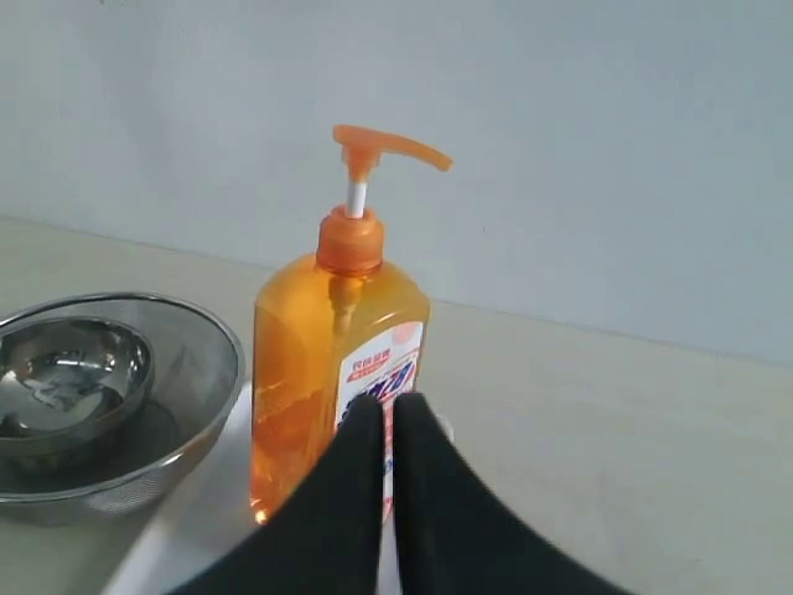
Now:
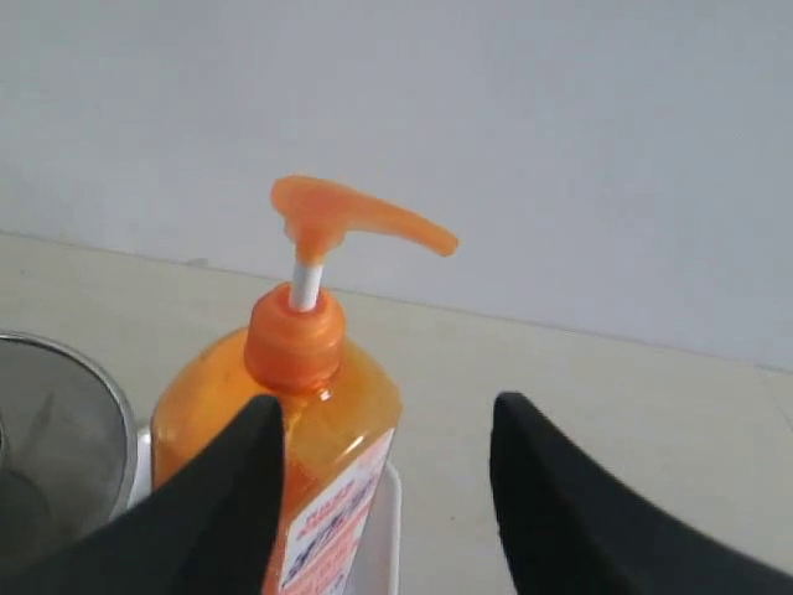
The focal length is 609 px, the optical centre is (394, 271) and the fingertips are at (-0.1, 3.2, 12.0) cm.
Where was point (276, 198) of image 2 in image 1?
[336, 134]
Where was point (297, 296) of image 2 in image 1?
[350, 208]
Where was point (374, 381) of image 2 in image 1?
[405, 283]
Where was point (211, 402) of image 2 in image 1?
[297, 288]
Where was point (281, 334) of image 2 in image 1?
[340, 232]
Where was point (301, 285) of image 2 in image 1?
[352, 199]
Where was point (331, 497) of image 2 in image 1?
[372, 355]
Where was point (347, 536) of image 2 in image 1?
[385, 405]
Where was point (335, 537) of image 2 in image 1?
[377, 401]
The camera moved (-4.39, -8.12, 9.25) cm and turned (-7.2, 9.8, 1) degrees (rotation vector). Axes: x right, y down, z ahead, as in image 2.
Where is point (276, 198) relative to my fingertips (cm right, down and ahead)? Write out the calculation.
In image 1: (336, 134)
Lens distortion: small
Corrected for the turn = (336, 134) rotated by (7.2, -9.8, -1) degrees = (220, 47)
Shift in y = 47 − 198 = -151 px
Pixels from centre = 47 − 271 = -224 px
Depth = (focal length × move down − pixels from centre × move ahead) ÷ shift = (609 × (-8.12) − (-224) × 9.25) ÷ (-151) = (-4945.08 − (-2072)) ÷ (-151) = -2873.08 ÷ (-151) = 19.0 cm
Right of the camera = (x − centre x) × depth ÷ focal length = (276 − 394) × 19.0 ÷ 609 = -3.7 cm
Down from the camera = (y − centre y) × depth ÷ focal length = (198 − 271) × 19.0 ÷ 609 = -2.3 cm
Offset = (right, down, depth) − fingertips = (-3.7, -2.3, 19.0) − (-0.1, 3.2, 12.0) = (-3.6, -5.5, 7.0) cm
Between the fingers? no
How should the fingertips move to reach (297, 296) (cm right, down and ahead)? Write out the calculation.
In image 1: (350, 208)
Lens distortion: small
Corrected for the turn = (350, 208) rotated by (7.2, -9.8, -1) degrees = (239, 128)
Shift in y = 128 − 296 = -168 px
Pixels from centre = 128 − 271 = -143 px
Depth = (focal length × move down − pixels from centre × move ahead) ÷ shift = (609 × (-8.12) − (-143) × 9.25) ÷ (-168) = (-4945.08 − (-1322.75)) ÷ (-168) = -3622.33 ÷ (-168) = 21.6 cm
Right of the camera = (x − centre x) × depth ÷ focal length = (297 − 394) × 21.6 ÷ 609 = -3.4 cm
Down from the camera = (y − centre y) × depth ÷ focal length = (296 − 271) × 21.6 ÷ 609 = 0.9 cm
Offset = (right, down, depth) − fingertips = (-3.4, 0.9, 21.6) − (-0.1, 3.2, 12.0) = (-3.3, -2.3, 9.6) cm
Between the fingers? no
